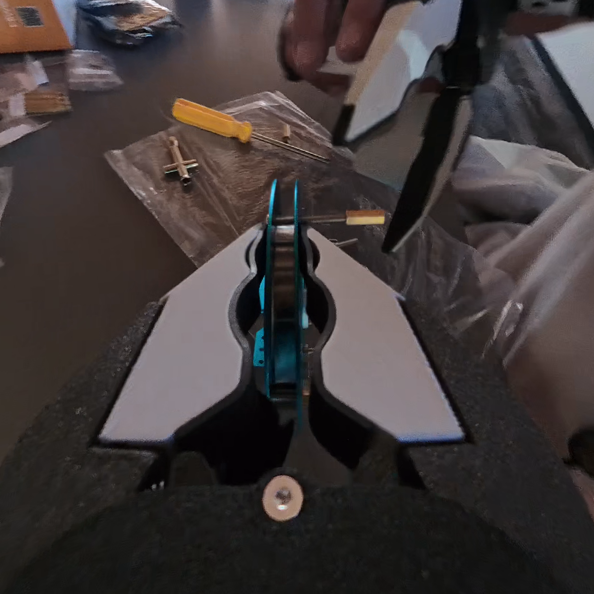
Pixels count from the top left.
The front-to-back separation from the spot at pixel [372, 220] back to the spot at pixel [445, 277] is 0.13m.
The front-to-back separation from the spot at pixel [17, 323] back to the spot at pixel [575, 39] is 1.47m.
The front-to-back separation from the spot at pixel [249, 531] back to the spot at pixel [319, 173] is 0.25m.
